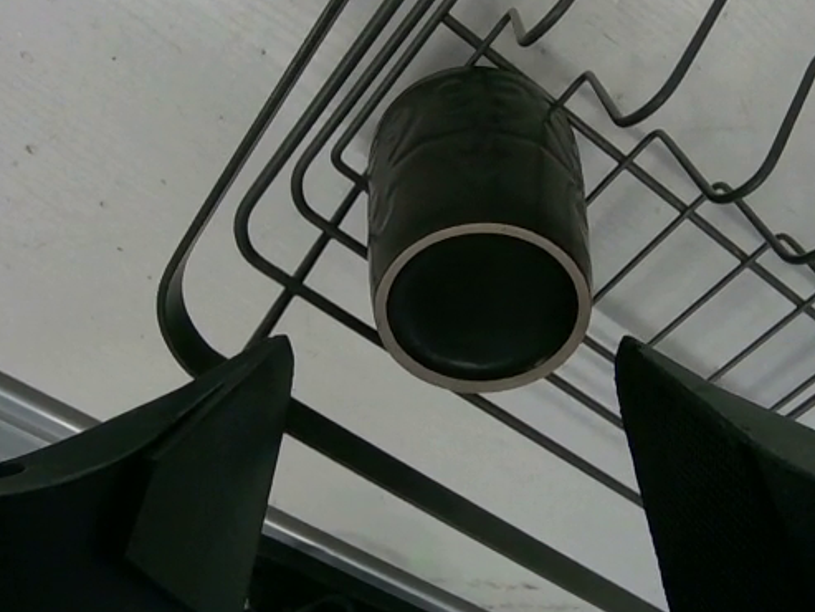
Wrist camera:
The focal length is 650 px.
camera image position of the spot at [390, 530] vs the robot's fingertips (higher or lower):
Lower.
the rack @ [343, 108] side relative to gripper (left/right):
Left.
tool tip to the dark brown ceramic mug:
2.6 centimetres.
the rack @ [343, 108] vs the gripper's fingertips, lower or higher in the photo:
Higher.
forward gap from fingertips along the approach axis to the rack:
9.9 centimetres.
